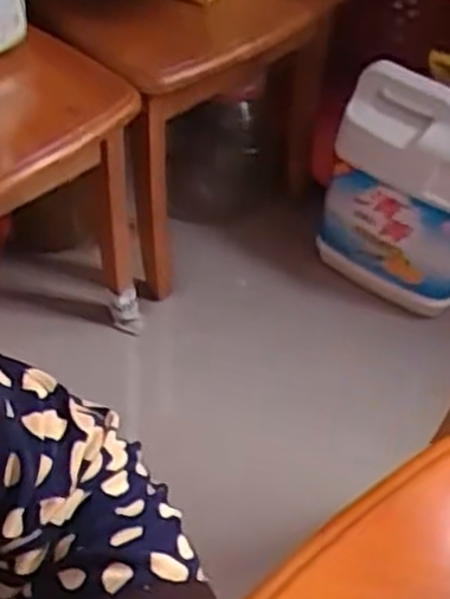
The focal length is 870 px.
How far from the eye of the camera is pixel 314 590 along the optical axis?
350 millimetres

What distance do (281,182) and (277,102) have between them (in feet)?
0.494

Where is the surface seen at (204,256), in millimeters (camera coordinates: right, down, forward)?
(-38, -75, 1570)

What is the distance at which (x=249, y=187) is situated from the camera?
5.239ft

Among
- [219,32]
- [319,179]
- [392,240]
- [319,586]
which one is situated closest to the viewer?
[319,586]

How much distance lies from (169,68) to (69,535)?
955 mm

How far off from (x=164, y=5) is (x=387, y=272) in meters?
0.531

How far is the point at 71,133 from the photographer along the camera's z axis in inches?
42.91

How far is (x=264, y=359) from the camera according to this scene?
145.8 cm

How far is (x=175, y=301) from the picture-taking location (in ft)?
4.884

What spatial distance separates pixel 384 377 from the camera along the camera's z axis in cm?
139.6

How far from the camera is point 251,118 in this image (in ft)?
4.887

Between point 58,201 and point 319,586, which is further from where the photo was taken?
point 58,201

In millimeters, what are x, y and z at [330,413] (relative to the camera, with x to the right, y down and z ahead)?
(168, 182, 1372)

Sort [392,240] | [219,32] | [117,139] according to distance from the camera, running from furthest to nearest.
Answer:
[392,240]
[219,32]
[117,139]

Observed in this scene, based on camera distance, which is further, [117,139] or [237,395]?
[237,395]

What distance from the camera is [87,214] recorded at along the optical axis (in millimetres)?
1495

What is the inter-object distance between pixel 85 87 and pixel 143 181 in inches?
7.74

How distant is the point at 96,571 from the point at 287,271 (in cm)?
125.2

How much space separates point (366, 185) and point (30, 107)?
20.30 inches

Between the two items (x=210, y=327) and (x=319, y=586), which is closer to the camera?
(x=319, y=586)

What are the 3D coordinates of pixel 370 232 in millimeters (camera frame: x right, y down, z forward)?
(227, -102, 1397)

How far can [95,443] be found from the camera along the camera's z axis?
12.96 inches
